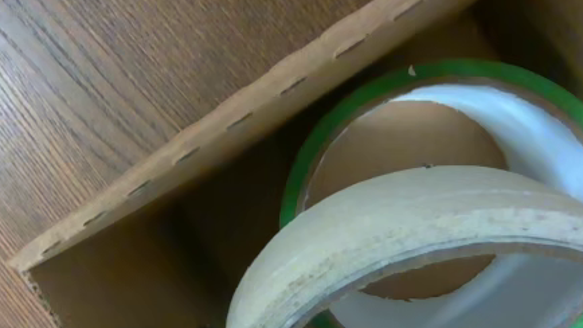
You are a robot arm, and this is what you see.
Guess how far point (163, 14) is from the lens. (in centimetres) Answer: 16.7 centimetres
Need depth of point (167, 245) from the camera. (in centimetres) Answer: 15.0 centimetres
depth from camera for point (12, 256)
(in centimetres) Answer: 17.6 centimetres
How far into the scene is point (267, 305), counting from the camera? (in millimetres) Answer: 72 millimetres
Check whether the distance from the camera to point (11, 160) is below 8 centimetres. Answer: no
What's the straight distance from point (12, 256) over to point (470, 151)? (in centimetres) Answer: 19.3 centimetres
